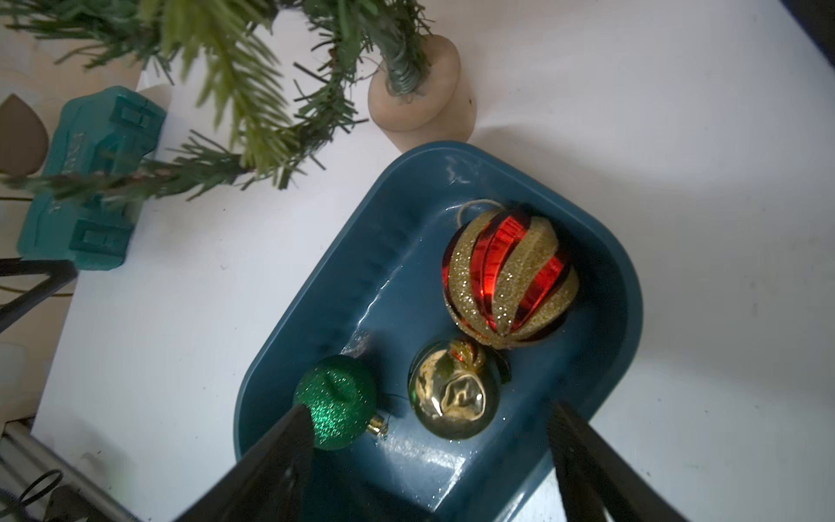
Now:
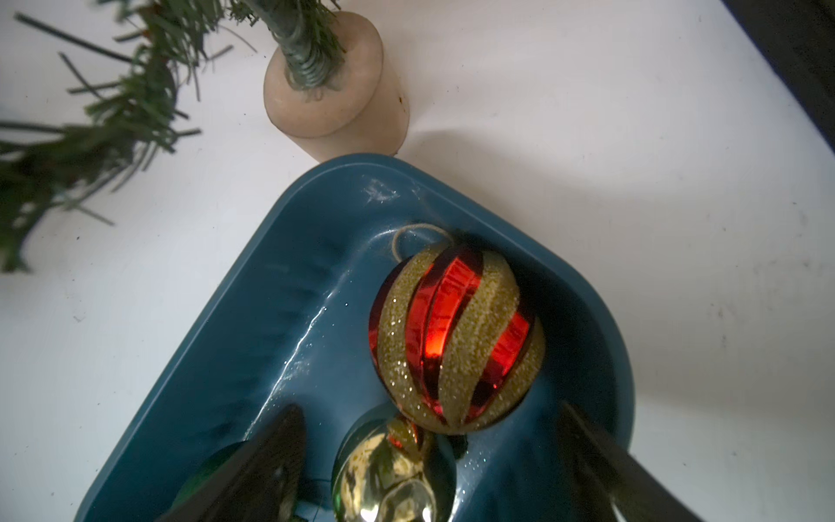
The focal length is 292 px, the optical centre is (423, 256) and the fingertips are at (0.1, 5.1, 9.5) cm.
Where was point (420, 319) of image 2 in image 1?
[479, 263]
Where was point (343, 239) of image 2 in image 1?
[420, 212]
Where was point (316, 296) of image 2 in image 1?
[396, 254]
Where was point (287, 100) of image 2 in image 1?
[385, 103]
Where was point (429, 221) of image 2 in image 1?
[489, 197]
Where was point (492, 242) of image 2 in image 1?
[541, 210]
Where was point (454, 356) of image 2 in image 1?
[502, 284]
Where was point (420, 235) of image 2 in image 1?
[480, 208]
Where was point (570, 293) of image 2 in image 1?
[602, 250]
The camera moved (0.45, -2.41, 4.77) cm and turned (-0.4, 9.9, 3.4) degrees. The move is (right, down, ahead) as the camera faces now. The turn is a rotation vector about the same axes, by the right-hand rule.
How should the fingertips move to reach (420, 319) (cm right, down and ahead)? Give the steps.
Same point in image 1: (479, 263)
Lens distortion: small
With the camera's turn undone = (479, 263) rotated by (0.4, -9.9, -3.4) degrees = (428, 259)
Parallax in y = 259 - 319 = -60 px
Pixels from centre = 259 - 256 = 3 px
Depth = (focal length * move down - pixels from centre * move ahead) / parallax = (292 * (-2.41) - 3 * 4.77) / (-60) = (-703.72 - 14.31) / (-60) = -718.03 / (-60) = 12.0 cm
Right of the camera: about -0.1 cm
Down from the camera: about 2.4 cm
From the fingertips = (right, down, depth) - fingertips = (-0.1, 2.4, 12.0) - (0.1, 5.1, 9.5) = (-0.2, -2.7, 2.5) cm
If I closed now, would that point be between the fingertips? no
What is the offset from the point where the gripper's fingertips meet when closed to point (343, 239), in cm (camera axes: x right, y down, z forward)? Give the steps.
Same point in image 1: (420, 212)
Lens distortion: small, but non-square pixels can throw off triangulation
Depth: about 18.3 cm
Right of the camera = (x - centre x) * depth / focal length = (343 - 423) * 18.3 / 292 = -5.0 cm
Down from the camera = (y - centre y) * depth / focal length = (239 - 256) * 18.3 / 292 = -1.1 cm
From the fingertips = (right, down, depth) - fingertips = (-5.0, -1.1, 18.3) - (0.1, 5.1, 9.5) = (-5.1, -6.2, 8.8) cm
If I closed now, would that point be between the fingertips? no
